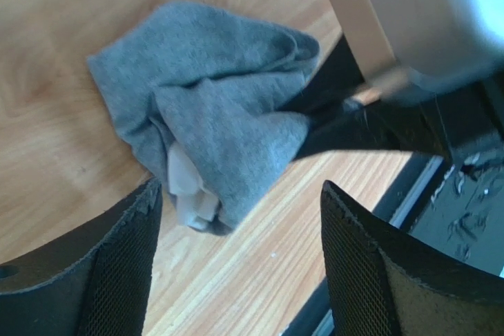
| the underwear near column 209, row 105 approach depth from the jaw tips | 4 cm. |
